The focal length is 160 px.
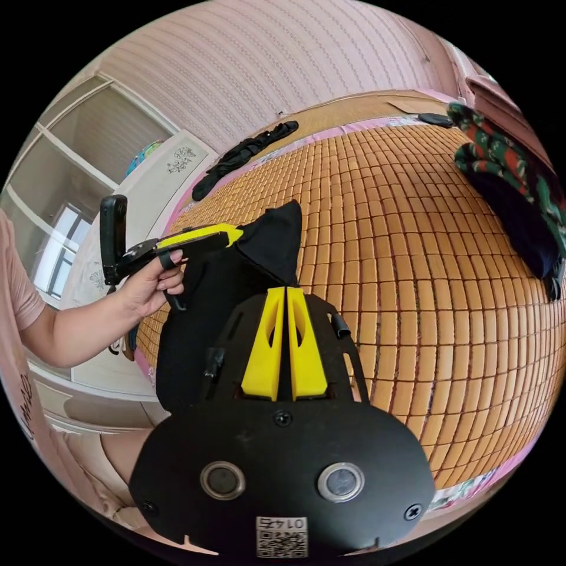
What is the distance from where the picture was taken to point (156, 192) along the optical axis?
1007mm

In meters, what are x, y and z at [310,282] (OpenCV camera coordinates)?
(0.043, -0.011, 0.272)

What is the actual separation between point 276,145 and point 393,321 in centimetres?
95.8

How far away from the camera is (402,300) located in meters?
0.18

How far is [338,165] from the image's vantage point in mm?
355

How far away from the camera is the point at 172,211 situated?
1146 millimetres

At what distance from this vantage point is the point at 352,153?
1.148ft

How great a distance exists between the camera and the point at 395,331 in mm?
174

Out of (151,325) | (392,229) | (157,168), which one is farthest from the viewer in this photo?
(157,168)

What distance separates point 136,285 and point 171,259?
6.7 centimetres

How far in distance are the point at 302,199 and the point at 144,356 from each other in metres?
0.83

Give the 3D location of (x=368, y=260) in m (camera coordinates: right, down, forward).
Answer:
(0.129, -0.044, 0.232)

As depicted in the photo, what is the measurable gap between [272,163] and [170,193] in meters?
1.14

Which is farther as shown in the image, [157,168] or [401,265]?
[157,168]

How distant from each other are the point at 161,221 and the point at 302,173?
4.208ft

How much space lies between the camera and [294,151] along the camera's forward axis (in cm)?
52.1

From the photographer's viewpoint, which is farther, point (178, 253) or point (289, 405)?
point (178, 253)

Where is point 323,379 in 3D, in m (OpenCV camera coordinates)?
(0.016, 0.037, 0.061)

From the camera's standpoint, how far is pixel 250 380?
0.06 metres

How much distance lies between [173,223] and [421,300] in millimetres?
1410

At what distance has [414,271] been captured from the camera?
18.6cm

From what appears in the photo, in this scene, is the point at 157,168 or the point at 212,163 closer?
the point at 157,168

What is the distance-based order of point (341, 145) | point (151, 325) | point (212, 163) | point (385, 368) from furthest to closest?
point (212, 163), point (151, 325), point (341, 145), point (385, 368)
